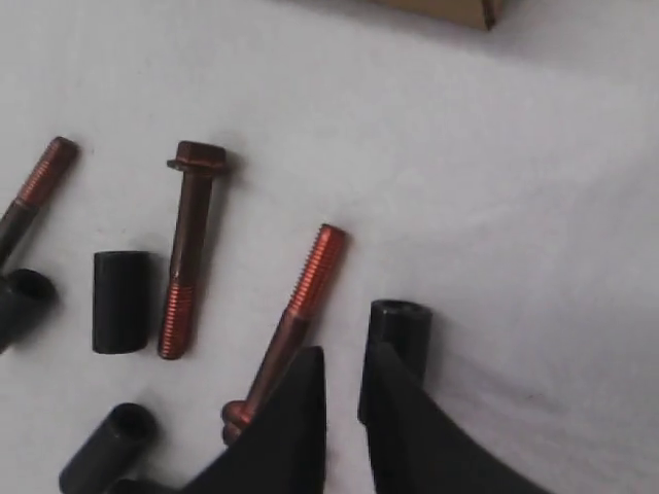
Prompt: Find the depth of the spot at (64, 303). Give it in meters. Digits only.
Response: 0.195

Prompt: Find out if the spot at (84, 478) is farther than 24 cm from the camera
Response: No.

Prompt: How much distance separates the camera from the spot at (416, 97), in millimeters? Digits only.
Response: 151

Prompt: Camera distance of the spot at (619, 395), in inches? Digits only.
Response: 5.3

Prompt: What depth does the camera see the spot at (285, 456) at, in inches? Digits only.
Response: 2.9

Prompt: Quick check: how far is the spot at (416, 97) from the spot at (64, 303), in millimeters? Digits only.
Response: 152

